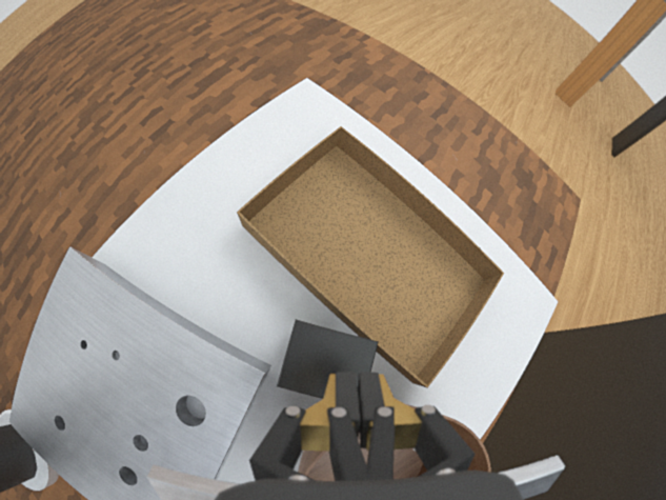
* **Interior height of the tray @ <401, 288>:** 3.0 cm
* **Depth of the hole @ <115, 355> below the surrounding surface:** 0.6 cm
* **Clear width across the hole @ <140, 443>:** 1.3 cm
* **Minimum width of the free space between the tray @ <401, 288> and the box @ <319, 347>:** 0.8 cm
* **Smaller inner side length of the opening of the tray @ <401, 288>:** 12.1 cm
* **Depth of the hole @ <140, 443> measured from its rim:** 1.2 cm
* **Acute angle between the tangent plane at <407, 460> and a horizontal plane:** 0°
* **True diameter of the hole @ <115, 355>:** 0.7 cm
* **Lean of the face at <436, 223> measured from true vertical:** 1°
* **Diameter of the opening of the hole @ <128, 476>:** 1.6 cm
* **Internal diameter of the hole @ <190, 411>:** 2.1 cm
